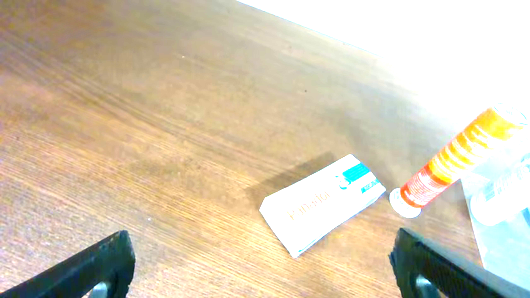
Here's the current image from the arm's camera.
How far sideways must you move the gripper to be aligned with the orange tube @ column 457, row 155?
16.4 cm right.

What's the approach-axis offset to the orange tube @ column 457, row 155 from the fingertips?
About 13.1 cm.

